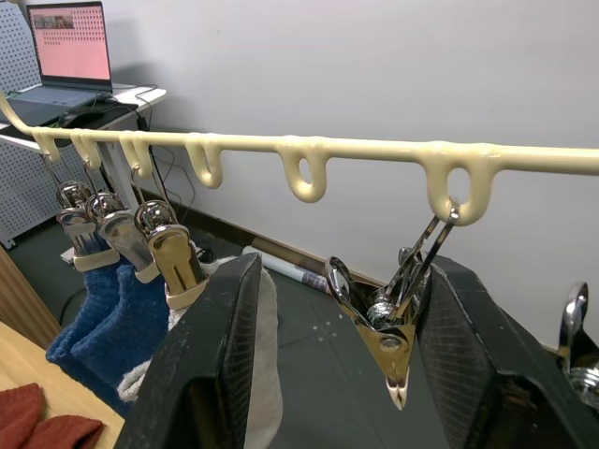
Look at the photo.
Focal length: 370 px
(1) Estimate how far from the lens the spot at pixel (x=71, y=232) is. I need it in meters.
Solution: 0.172 meters
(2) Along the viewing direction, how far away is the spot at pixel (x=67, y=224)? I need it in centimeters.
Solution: 17.0 centimeters
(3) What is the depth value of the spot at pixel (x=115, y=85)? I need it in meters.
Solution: 1.077 meters
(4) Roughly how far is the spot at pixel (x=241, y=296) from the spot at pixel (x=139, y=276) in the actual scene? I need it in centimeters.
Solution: 11.2 centimeters
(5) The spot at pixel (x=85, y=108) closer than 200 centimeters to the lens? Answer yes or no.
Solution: Yes
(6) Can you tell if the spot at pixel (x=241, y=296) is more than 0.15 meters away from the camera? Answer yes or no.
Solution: No
